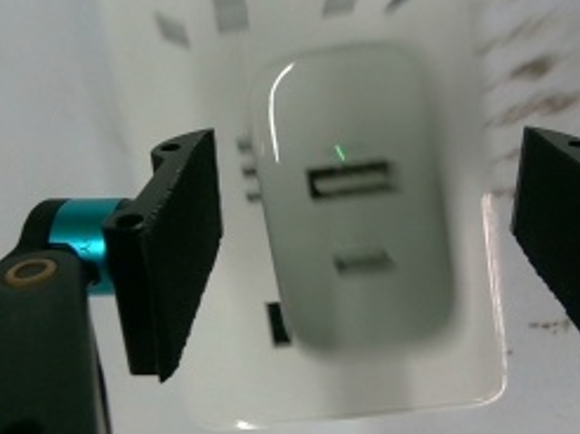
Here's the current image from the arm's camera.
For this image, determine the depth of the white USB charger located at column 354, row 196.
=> Approx. 126 mm.
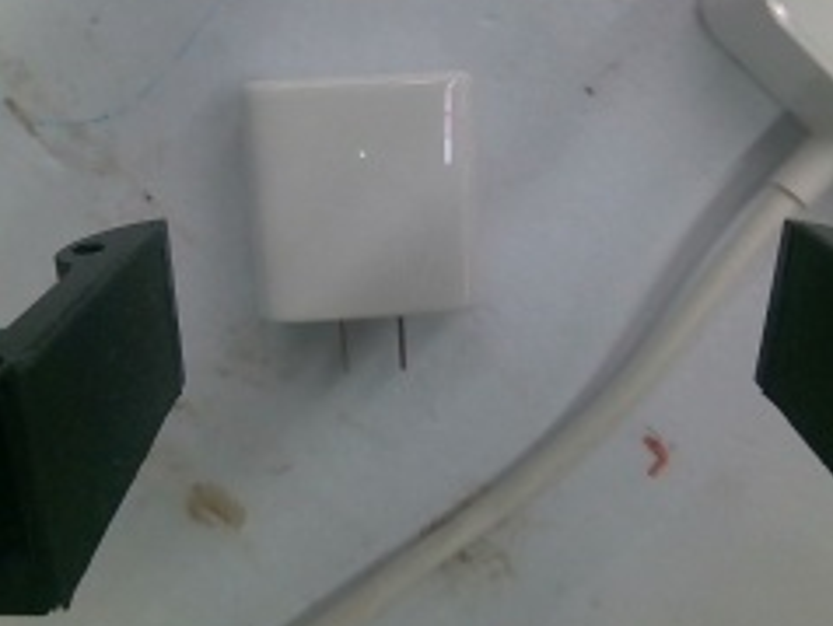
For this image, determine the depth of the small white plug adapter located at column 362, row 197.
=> Approx. 149 mm.
